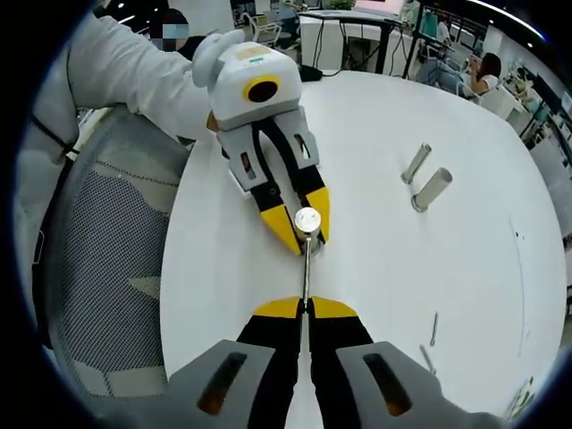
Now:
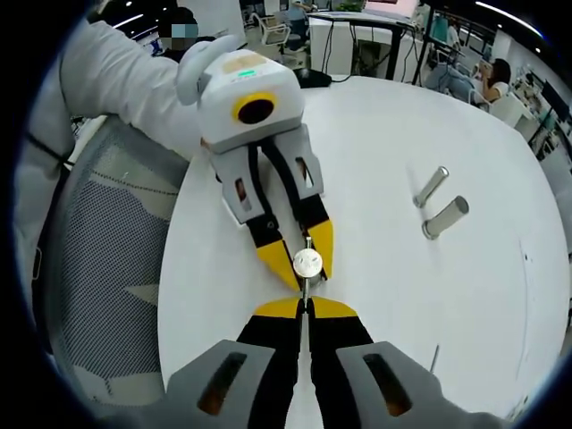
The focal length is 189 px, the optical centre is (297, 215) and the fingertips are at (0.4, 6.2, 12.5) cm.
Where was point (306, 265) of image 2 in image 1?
[306, 220]
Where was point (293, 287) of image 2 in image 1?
[294, 249]
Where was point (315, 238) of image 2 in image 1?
[313, 203]
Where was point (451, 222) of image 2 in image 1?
[437, 192]
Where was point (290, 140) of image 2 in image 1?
[288, 120]
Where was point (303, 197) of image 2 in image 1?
[301, 167]
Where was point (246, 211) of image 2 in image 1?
[251, 179]
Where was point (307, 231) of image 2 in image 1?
[305, 198]
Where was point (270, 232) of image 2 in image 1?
[272, 198]
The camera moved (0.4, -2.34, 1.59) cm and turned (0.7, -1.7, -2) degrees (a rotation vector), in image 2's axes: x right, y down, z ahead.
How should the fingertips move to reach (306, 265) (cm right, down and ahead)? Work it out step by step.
Match in image 1: (306, 220)
Lens distortion: small
Without the rotation = (306, 220) rotated by (-0.7, 1.7, 2) degrees = (311, 223)
Disparity in y = 223 - 265 = -42 px
Pixels from centre = 223 - 215 = 8 px
Depth = (focal length * move down - pixels from centre * move ahead) / disparity = (189 * (-2.34) - 8 * 1.59) / (-42) = (-442.26 - 12.72) / (-42) = -454.98 / (-42) = 10.8 cm
Right of the camera = (x - centre x) * depth / focal length = (306 - 297) * 10.8 / 189 = 0.5 cm
Down from the camera = (y - centre y) * depth / focal length = (265 - 215) * 10.8 / 189 = 2.9 cm
Offset = (right, down, depth) - fingertips = (0.5, 2.9, 10.8) - (0.4, 6.2, 12.5) = (0.1, -3.3, -1.7) cm
If I closed now, would that point be between the fingertips? no
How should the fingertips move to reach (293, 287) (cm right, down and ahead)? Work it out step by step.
Match in image 1: (294, 249)
Lens distortion: small
Without the rotation = (294, 249) rotated by (-0.7, 1.7, 2) degrees = (298, 251)
Disparity in y = 251 - 287 = -36 px
Pixels from centre = 251 - 215 = 36 px
Depth = (focal length * move down - pixels from centre * move ahead) / disparity = (189 * (-2.34) - 36 * 1.59) / (-36) = (-442.26 - 57.24) / (-36) = -499.5 / (-36) = 13.9 cm
Right of the camera: about -0.3 cm
Down from the camera: about 5.5 cm
Offset = (right, down, depth) - fingertips = (-0.3, 5.5, 13.9) - (0.4, 6.2, 12.5) = (-0.7, -0.7, 1.4) cm
If I closed now, would that point be between the fingertips? maybe
